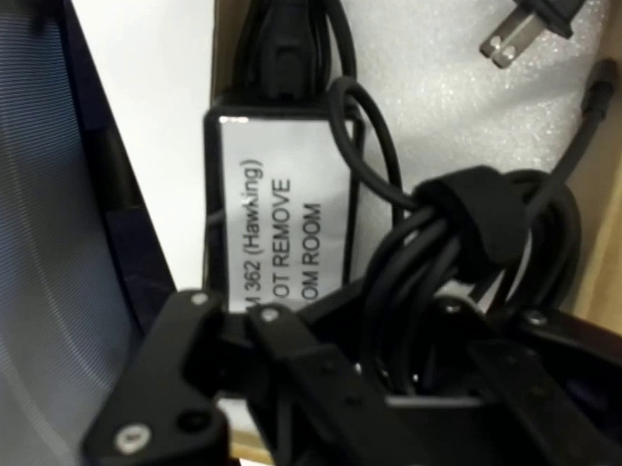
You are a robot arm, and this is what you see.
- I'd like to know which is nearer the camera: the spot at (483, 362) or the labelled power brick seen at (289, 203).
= spot at (483, 362)
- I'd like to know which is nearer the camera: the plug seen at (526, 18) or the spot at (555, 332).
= spot at (555, 332)
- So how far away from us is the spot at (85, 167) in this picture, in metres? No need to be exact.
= 0.51
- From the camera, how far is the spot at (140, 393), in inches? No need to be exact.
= 4
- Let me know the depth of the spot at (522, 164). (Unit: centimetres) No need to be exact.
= 21
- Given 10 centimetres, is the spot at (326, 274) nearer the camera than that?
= nope
